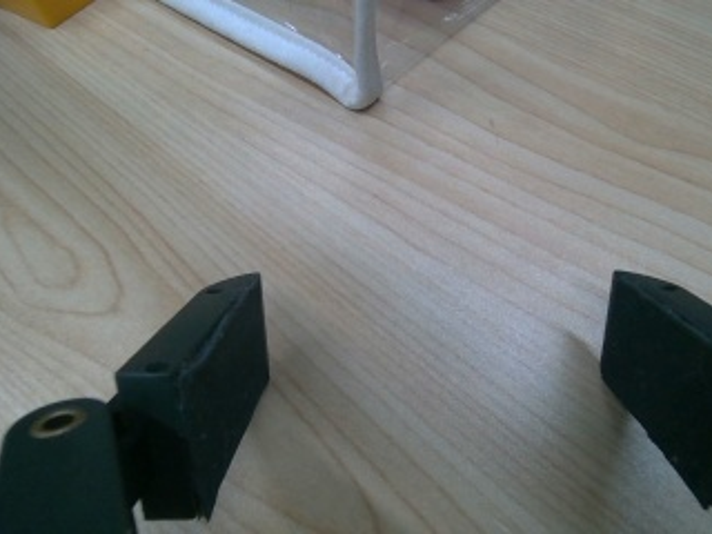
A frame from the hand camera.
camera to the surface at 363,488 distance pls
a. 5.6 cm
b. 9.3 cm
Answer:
b
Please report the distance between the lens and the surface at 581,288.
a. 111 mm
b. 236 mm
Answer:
a
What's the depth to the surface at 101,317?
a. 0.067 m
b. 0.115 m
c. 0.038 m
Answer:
b
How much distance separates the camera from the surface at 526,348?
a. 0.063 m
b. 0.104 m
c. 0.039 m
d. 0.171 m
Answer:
b
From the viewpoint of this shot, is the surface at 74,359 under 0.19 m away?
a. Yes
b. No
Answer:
a
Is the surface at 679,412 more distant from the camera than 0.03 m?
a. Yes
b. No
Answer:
a
